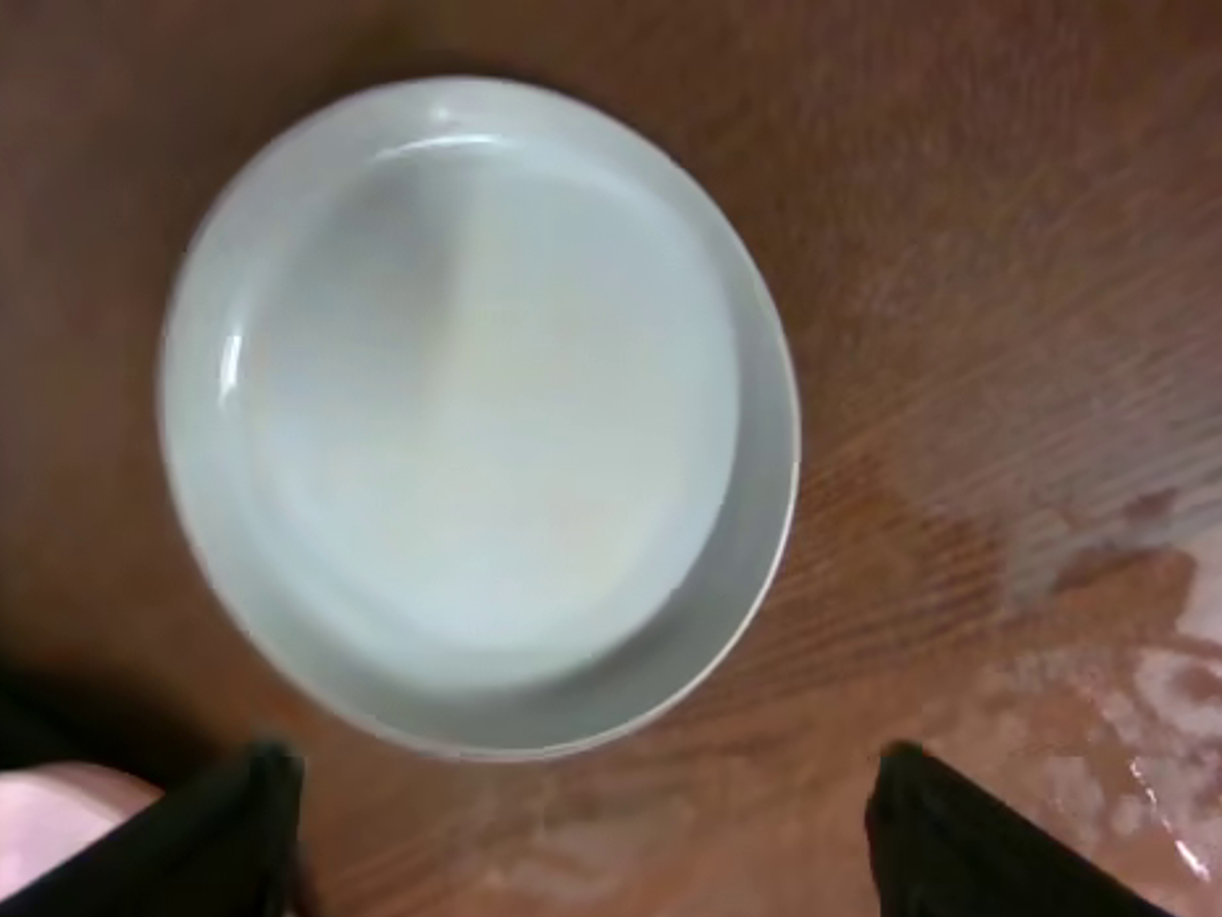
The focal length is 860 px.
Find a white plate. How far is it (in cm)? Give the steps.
Position in the image: (471, 290)
Opposite edges: (233, 611), (675, 169)
Size in pixels = sqrt((675 - 233)**2 + (611 - 169)**2) = 625 px
Real size ~ 18.7 cm
Depth = focal length * real size / size in pixels = 860 * 18.7 / 625 = 25.7 cm
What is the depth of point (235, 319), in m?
0.26
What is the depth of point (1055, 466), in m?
0.22
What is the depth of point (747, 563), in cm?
23.2
